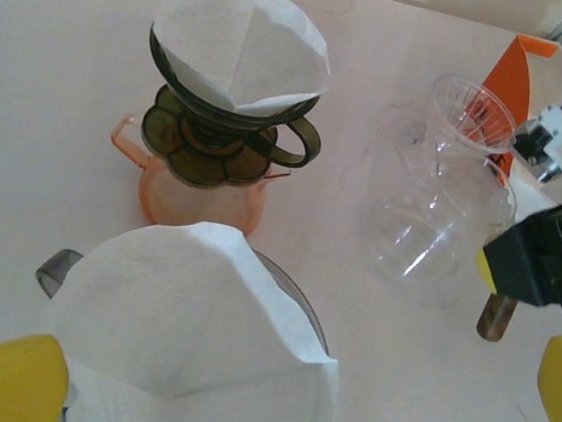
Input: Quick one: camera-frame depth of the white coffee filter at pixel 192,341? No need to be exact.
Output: Looks like 0.20 m.
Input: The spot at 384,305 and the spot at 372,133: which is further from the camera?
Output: The more distant is the spot at 372,133.
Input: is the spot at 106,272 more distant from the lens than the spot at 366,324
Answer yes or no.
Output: no
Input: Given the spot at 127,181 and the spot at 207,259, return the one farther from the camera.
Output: The spot at 127,181 is more distant.
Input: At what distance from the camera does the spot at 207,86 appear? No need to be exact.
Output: It's 0.25 m away.
